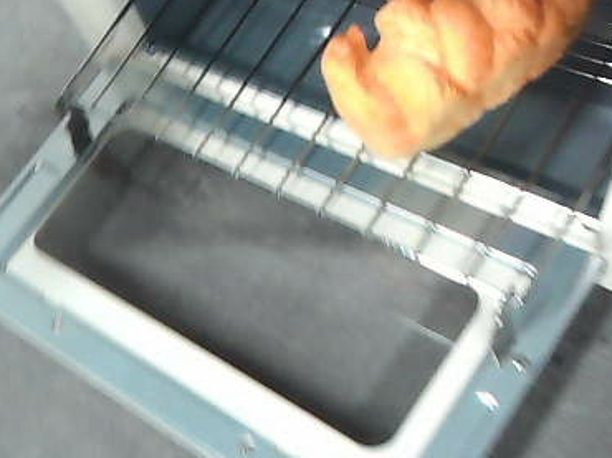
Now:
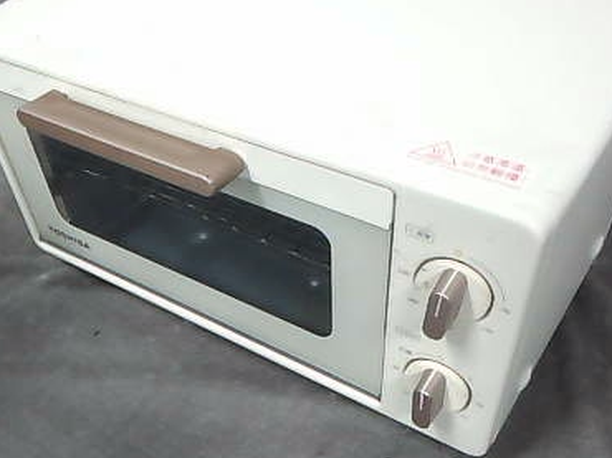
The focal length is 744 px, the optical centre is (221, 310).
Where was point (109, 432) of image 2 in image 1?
[230, 317]
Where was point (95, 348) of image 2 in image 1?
[199, 205]
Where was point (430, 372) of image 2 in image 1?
out of view
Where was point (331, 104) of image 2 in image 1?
out of view
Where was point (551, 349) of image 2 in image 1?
out of view
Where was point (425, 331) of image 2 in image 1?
out of view
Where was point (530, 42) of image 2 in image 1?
out of view
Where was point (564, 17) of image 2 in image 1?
out of view
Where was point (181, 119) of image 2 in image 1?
out of view
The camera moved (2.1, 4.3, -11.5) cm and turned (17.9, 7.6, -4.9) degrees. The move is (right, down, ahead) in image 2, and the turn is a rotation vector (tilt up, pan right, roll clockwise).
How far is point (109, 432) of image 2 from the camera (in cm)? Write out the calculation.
Same point in image 1: (230, 317)
Lens distortion: small
Without the rotation = (230, 317) rotated by (-17.9, -7.6, 4.9) degrees = (117, 555)
Disparity in y = 555 − 432 = 123 px
Pixels from centre = 555 − 310 = 245 px
Depth = (focal length × move down − pixels from centre × move ahead) / disparity = (744 × 4.3 − 245 × (-11.5)) / 123 = (3199.2 − (-2817.5)) / 123 = 6016.7 / 123 = 48.9 cm
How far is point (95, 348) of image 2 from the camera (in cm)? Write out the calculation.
Same point in image 1: (199, 205)
Lens distortion: small
Without the rotation = (199, 205) rotated by (-17.9, -7.6, 4.9) degrees = (97, 434)
Disparity in y = 434 − 348 = 86 px
Pixels from centre = 434 − 310 = 124 px
Depth = (focal length × move down − pixels from centre × move ahead) / disparity = (744 × 4.3 − 124 × (-11.5)) / 86 = (3199.2 − (-1426)) / 86 = 4625.2 / 86 = 53.8 cm
